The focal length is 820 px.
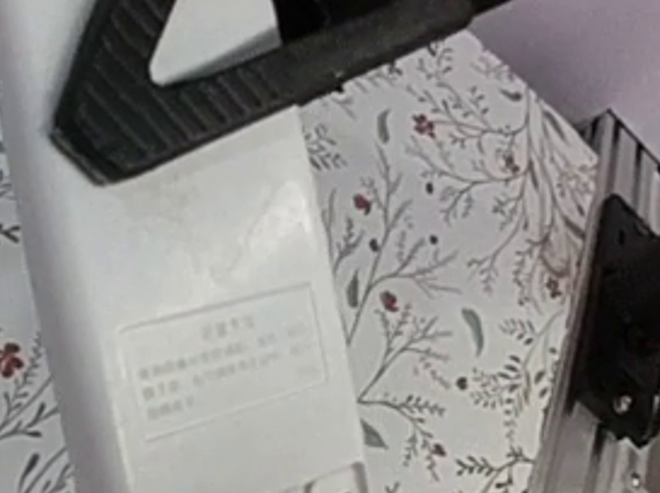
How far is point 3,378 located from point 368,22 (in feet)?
0.676

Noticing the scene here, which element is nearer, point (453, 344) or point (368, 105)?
point (453, 344)

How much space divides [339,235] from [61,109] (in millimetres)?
307

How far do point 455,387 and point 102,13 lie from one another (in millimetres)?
329

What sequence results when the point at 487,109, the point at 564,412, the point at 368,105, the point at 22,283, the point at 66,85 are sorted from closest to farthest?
the point at 66,85 < the point at 22,283 < the point at 564,412 < the point at 368,105 < the point at 487,109

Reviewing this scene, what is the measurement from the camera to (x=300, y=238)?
144 mm

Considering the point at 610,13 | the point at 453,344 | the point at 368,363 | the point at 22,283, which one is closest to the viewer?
the point at 22,283

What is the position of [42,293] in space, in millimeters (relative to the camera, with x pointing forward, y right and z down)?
(121, -44, 7)

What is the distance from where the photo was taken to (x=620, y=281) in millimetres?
519

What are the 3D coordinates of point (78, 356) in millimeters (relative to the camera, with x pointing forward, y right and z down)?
(118, -37, 16)

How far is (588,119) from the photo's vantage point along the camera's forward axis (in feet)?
2.318

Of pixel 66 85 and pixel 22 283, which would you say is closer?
pixel 66 85

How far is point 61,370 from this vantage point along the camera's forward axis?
0.120 metres

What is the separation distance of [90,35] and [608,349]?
0.434 m

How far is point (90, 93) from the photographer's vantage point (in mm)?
116

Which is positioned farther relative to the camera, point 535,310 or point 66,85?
point 535,310

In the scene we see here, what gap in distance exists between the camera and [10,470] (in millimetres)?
265

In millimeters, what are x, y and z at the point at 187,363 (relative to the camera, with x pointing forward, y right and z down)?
(127, -22, 18)

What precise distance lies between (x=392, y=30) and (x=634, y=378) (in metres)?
0.400

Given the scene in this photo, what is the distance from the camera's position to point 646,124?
0.698 metres

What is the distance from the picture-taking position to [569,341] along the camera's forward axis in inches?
19.29

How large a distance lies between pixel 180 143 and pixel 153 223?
0.013m

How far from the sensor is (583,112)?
708 millimetres
